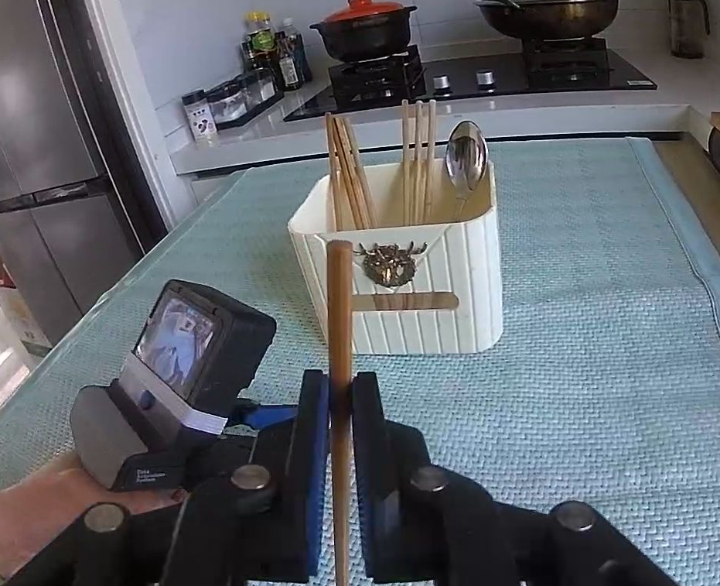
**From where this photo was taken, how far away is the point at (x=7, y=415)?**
428 mm.

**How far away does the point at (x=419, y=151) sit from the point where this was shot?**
420 mm.

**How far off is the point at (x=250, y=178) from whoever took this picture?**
854 mm.

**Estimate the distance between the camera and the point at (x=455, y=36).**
1144 mm.

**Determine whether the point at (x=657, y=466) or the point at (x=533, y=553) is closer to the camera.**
The point at (x=533, y=553).

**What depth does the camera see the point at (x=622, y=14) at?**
952 mm.

